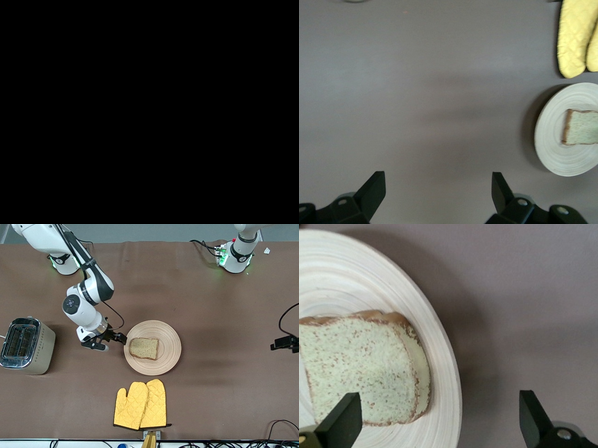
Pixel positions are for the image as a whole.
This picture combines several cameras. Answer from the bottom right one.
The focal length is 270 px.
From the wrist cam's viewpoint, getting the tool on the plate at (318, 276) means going up.
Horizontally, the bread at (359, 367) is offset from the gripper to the left.
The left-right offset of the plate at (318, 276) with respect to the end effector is 12.7 centimeters to the left.
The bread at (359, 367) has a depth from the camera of 25.7 centimeters.
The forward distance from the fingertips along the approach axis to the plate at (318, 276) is 11.2 centimeters.
